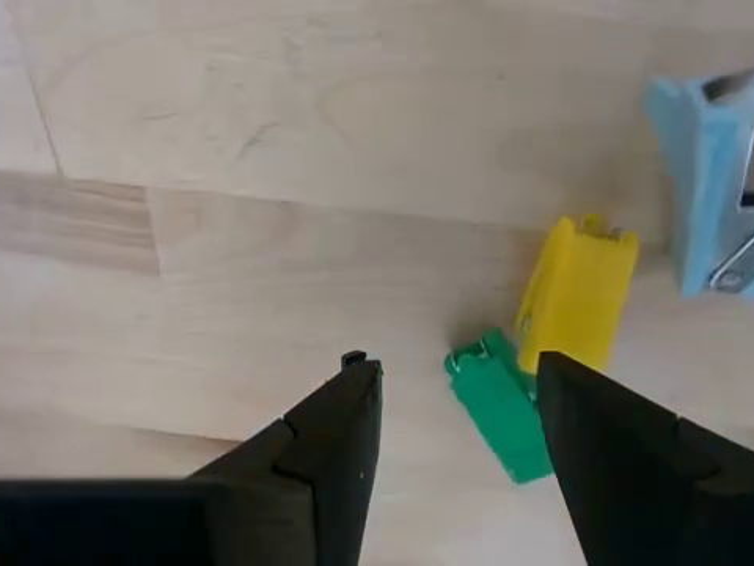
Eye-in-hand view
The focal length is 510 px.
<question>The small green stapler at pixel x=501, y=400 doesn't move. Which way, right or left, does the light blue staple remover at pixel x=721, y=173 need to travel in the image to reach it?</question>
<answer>left</answer>
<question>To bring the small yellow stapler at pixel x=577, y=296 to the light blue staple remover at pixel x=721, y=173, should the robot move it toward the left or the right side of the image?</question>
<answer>right</answer>
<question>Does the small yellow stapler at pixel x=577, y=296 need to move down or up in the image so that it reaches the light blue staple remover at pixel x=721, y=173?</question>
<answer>up</answer>
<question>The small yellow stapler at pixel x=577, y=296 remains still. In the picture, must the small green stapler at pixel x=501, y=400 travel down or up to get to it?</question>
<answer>up</answer>
